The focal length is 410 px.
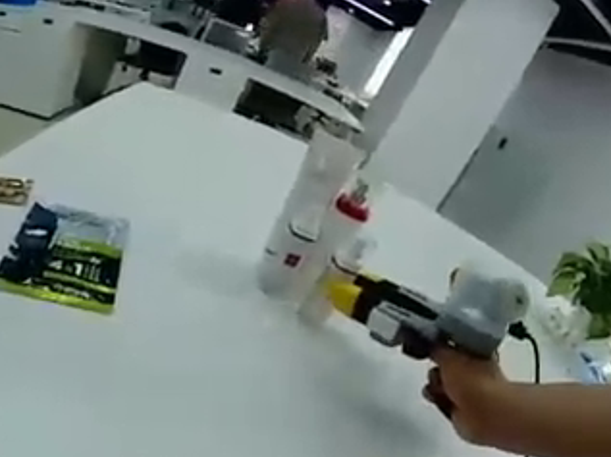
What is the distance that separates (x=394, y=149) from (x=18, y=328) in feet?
9.36

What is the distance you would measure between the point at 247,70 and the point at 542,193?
92.22 inches

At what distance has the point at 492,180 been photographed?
3.39m

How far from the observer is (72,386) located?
0.24 m

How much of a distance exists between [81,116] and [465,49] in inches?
104.98

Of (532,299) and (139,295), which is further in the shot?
(532,299)

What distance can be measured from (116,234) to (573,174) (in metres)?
3.17

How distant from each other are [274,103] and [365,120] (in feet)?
2.52

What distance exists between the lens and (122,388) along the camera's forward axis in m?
0.26

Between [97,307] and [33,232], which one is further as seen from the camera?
[33,232]

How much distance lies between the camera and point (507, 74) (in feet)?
8.62

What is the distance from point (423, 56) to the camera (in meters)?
2.70

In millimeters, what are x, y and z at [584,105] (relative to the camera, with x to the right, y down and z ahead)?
(2275, -1116, 2657)

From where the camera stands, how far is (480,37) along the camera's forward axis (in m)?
2.50

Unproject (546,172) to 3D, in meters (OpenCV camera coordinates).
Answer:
(1.931, -0.528, 2.859)

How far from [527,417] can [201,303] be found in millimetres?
321

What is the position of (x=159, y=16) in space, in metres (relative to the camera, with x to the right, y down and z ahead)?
(-1.254, -2.010, 3.217)

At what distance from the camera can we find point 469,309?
1.076ft

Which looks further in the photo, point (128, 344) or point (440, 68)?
point (440, 68)

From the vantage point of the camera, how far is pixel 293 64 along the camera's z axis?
3.43 metres

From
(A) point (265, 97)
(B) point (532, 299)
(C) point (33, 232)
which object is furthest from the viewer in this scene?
(A) point (265, 97)

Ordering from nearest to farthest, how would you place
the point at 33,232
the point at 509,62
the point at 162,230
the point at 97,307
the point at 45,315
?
the point at 45,315, the point at 97,307, the point at 33,232, the point at 162,230, the point at 509,62

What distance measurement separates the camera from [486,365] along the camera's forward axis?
1.062 feet
